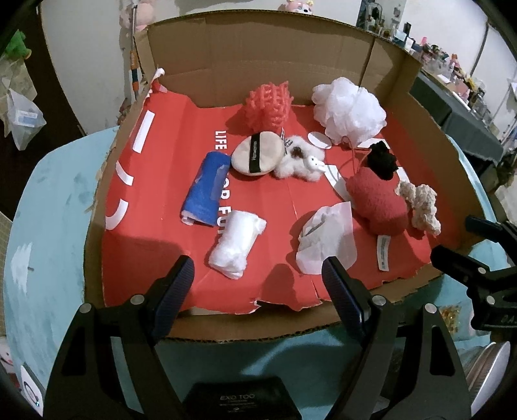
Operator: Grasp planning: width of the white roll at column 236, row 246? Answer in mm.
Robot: approximately 23 millimeters
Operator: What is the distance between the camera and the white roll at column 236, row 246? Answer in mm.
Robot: approximately 136 millimeters
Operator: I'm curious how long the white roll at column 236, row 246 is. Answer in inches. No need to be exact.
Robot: approximately 2 inches
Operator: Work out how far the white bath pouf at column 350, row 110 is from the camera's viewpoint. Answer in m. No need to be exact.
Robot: approximately 0.19 meters
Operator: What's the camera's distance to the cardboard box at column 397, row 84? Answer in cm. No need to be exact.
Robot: approximately 21 centimeters
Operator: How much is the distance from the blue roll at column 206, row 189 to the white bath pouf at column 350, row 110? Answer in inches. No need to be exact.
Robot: approximately 7 inches
